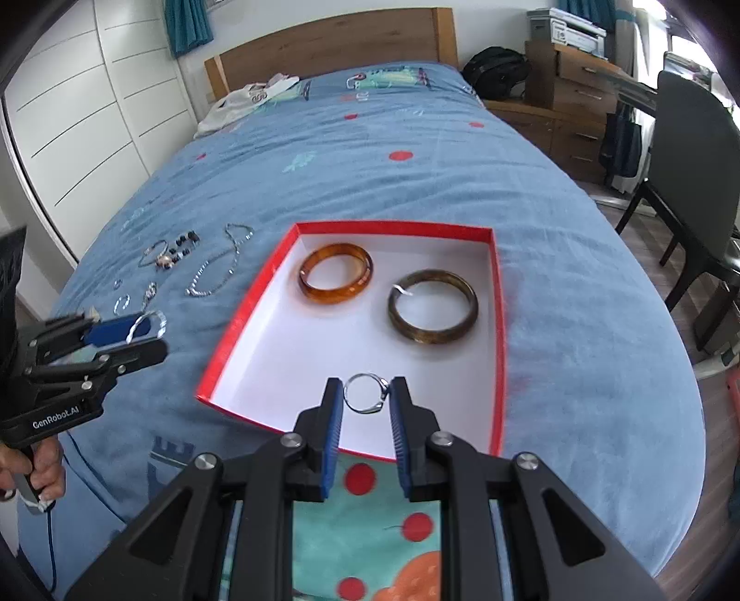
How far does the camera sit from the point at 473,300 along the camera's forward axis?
0.220 meters

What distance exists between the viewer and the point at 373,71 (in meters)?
0.987

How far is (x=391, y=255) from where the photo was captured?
0.913ft

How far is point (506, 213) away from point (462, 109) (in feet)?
2.114

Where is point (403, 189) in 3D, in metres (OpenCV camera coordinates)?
(0.049, -0.164, 0.357)

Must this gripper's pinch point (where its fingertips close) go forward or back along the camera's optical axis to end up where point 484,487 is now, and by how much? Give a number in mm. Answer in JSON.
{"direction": "back", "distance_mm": 74}

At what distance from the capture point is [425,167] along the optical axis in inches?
15.51

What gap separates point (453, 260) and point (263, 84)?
155.8 centimetres

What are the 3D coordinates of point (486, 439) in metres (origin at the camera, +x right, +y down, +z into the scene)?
(0.079, 0.084, 0.160)

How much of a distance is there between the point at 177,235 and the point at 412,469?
50.7cm

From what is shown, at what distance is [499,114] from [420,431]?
5.210ft

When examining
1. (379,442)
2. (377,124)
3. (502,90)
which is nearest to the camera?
(379,442)

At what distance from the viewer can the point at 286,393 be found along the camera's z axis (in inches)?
8.34

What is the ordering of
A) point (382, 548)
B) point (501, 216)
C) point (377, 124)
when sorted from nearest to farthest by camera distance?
point (382, 548), point (501, 216), point (377, 124)

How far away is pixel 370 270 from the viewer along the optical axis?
262mm

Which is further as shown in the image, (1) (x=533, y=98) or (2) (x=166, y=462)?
(1) (x=533, y=98)

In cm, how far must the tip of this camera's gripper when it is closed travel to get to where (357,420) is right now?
7.5

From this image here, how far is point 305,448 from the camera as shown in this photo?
0.243 ft

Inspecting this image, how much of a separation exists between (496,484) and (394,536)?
0.118 m

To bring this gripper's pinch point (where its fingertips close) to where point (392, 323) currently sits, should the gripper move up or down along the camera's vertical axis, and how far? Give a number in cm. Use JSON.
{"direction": "up", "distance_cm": 2.6}

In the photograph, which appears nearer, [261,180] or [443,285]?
[443,285]

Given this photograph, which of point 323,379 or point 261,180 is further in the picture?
point 261,180

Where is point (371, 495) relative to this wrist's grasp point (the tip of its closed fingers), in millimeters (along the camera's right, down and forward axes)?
(2, 81, 24)

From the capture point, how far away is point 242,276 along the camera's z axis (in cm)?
29.2

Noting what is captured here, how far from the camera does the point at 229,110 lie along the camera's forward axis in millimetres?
1078

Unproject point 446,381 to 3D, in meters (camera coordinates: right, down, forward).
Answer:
(0.057, 0.051, 0.194)

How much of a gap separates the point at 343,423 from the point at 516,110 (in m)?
1.604
